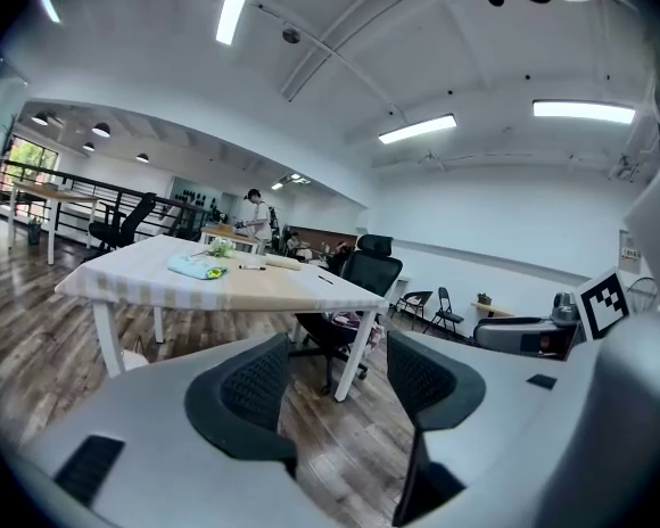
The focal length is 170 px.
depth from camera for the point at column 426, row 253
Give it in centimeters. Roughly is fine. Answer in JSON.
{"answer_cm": 326}
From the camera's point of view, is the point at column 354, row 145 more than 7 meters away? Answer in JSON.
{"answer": false}
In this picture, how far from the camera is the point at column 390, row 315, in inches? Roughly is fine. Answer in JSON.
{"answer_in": 121}
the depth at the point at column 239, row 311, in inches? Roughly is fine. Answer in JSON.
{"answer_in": 20}
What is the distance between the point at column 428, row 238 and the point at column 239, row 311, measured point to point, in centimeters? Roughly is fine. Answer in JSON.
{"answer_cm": 359}
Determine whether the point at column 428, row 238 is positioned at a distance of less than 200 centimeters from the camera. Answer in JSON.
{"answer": false}
